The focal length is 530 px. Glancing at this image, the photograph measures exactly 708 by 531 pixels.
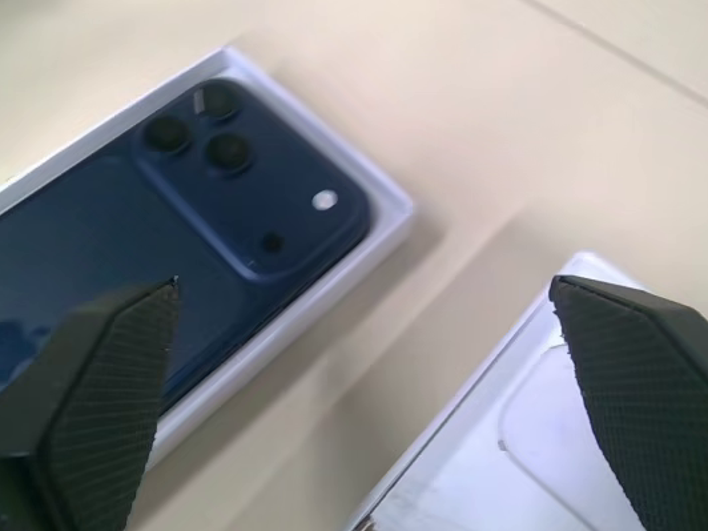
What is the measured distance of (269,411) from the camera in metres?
0.143

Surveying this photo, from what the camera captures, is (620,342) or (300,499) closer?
(620,342)

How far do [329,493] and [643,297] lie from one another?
0.089m

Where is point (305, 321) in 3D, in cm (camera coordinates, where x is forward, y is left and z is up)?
(15.2, 1.4, -1.6)

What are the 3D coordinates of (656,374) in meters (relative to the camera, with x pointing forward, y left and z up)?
(0.074, -0.041, -0.015)

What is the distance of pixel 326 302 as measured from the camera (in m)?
0.155

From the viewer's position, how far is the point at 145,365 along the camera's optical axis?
80 millimetres

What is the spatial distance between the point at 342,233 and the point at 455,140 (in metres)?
0.057

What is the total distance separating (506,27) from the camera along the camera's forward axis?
0.687 feet

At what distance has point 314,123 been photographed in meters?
0.176

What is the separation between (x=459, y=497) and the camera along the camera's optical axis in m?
0.135

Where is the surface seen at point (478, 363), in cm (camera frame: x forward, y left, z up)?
(14.9, -3.4, -2.7)

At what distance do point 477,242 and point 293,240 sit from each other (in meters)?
0.057

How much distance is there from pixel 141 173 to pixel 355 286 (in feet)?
0.248

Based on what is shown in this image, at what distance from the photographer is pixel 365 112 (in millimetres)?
187

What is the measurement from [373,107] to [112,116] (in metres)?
0.089

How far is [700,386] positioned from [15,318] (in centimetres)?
15.6

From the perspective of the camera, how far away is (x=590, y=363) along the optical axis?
9.1 centimetres

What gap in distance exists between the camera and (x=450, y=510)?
0.437 ft

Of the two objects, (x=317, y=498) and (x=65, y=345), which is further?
(x=317, y=498)

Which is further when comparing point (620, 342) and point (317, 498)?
point (317, 498)
